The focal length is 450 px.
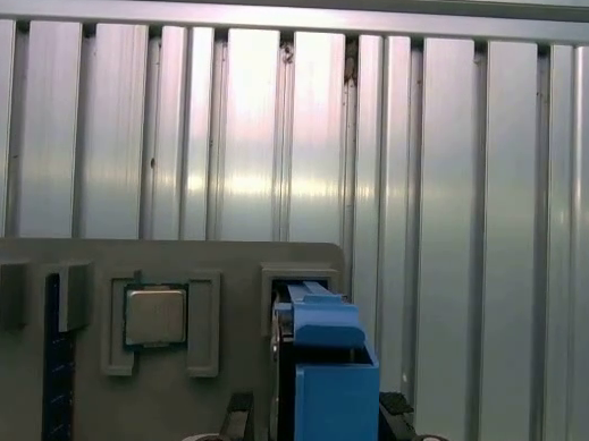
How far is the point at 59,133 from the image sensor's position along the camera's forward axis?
0.878ft

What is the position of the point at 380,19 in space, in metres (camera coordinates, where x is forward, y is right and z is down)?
(0.279, 0.053, -0.122)

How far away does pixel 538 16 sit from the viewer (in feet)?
0.940

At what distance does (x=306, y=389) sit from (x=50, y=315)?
17.8cm

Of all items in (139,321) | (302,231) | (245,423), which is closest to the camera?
(245,423)

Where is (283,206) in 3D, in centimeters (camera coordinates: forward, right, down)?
(27.3, -0.7, -0.8)

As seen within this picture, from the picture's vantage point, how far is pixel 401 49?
0.280 m

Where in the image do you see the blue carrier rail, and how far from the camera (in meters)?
[328, 396], 0.107 meters

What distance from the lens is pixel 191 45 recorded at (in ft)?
0.901

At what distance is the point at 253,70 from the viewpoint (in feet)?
0.905

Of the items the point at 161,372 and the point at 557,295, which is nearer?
the point at 161,372

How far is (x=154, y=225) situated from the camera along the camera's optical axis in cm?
26.7

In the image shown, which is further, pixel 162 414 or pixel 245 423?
pixel 162 414

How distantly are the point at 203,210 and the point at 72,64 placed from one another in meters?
0.120

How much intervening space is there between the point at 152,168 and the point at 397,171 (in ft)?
0.486

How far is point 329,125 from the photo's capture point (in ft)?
0.904

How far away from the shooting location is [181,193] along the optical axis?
0.270 meters

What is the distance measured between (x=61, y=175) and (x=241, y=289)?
0.128 meters
